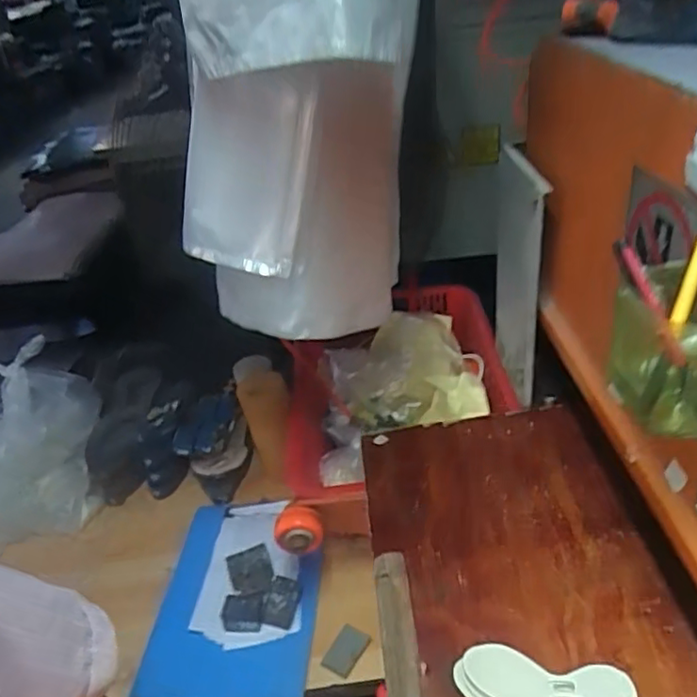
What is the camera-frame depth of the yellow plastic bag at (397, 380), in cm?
112.0
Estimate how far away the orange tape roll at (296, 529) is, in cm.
78.6
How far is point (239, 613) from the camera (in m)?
0.836
